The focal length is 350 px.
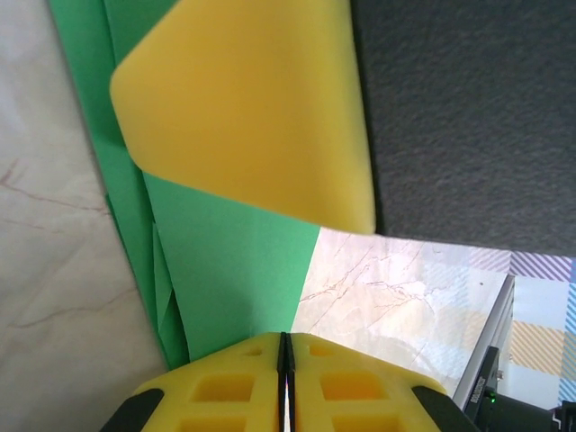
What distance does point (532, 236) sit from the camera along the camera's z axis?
0.138 feet

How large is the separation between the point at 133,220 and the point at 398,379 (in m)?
0.058

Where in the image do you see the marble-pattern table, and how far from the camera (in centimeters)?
[54,269], 5.7 centimeters

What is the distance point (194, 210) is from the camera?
76 millimetres

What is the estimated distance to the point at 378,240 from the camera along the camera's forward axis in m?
0.156

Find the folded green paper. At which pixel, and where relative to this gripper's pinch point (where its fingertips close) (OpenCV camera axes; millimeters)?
[234, 269], offset (-13, -22, -7)

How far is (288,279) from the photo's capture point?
4.08 inches

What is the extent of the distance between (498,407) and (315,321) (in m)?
0.353

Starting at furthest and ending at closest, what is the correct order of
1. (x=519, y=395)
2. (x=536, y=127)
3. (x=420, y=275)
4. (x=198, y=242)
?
(x=519, y=395), (x=420, y=275), (x=198, y=242), (x=536, y=127)

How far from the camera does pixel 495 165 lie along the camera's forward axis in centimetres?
3.8

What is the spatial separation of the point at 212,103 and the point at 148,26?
34 millimetres

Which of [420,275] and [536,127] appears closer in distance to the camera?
[536,127]

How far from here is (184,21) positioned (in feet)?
0.131

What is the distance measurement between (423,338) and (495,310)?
0.322 metres

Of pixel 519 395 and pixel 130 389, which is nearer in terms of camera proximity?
pixel 130 389

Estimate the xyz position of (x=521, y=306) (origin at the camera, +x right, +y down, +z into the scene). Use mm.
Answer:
(419, 157, 614)

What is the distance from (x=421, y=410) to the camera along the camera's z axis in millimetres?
56

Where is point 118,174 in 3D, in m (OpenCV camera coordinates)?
(-0.030, -0.008, 0.063)

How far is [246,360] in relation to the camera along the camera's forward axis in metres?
0.074
